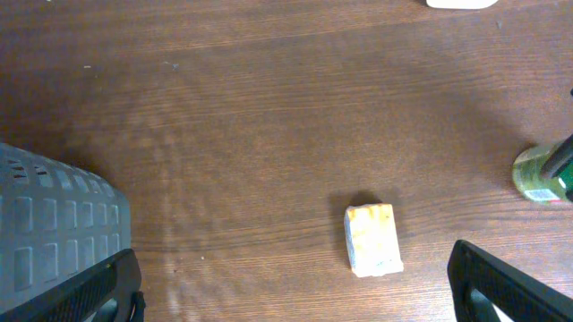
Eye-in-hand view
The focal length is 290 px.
In the pointing direction, the distance still to close between the jaws and the grey perforated basket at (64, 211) is 12.6 centimetres.
Laterally, the grey perforated basket lies away from the gripper tips by 18.5 centimetres left.
